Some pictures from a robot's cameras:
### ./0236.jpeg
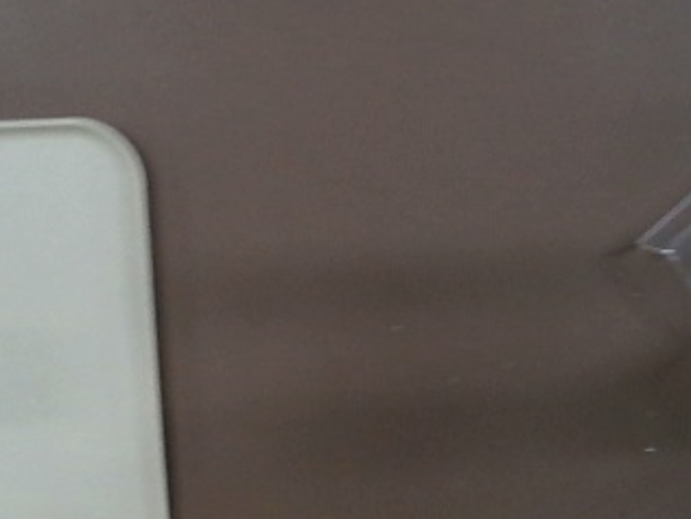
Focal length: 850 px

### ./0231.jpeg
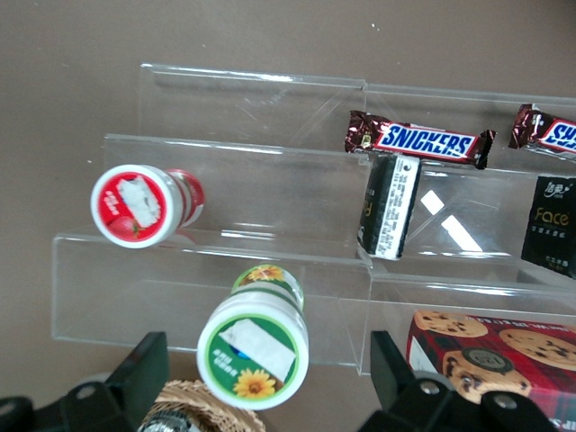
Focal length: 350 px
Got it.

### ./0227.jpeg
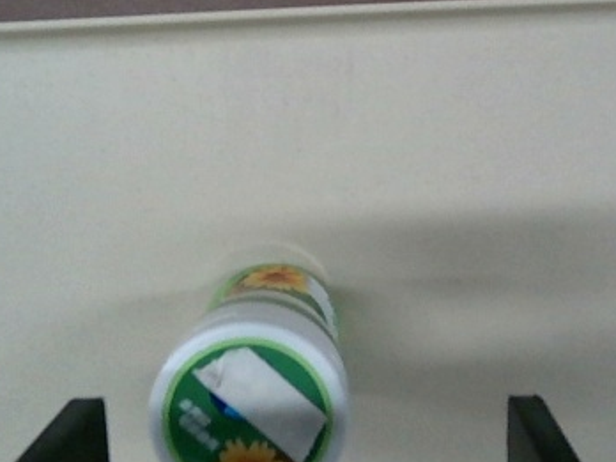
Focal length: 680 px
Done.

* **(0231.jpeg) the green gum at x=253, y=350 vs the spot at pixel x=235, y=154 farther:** the spot at pixel x=235, y=154
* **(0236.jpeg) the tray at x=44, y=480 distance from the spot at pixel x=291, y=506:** 14.4 centimetres
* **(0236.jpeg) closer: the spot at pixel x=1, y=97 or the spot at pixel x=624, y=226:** the spot at pixel x=1, y=97
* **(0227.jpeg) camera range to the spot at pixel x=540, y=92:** 25.5 centimetres
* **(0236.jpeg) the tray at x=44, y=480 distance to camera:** 45.8 centimetres
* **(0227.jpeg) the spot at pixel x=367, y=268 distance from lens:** 26.8 centimetres
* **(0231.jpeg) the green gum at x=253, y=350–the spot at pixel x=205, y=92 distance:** 30.4 centimetres
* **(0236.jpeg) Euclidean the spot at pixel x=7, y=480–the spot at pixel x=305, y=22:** 29.9 centimetres
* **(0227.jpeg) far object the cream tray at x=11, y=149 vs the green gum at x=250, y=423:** the cream tray
